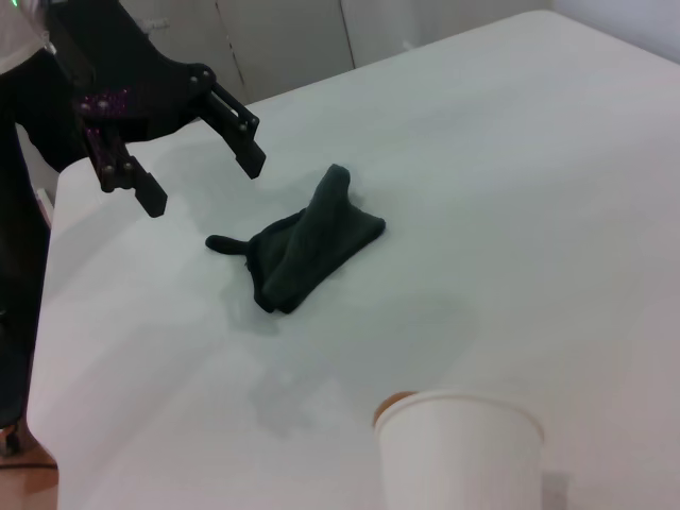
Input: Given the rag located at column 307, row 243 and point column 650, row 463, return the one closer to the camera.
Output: point column 650, row 463
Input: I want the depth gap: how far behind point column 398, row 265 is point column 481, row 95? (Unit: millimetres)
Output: around 165 mm
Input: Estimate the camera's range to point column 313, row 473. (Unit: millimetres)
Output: around 339 mm
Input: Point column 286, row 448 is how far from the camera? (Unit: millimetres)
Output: around 354 mm
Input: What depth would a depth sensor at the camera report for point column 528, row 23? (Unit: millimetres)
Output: around 720 mm
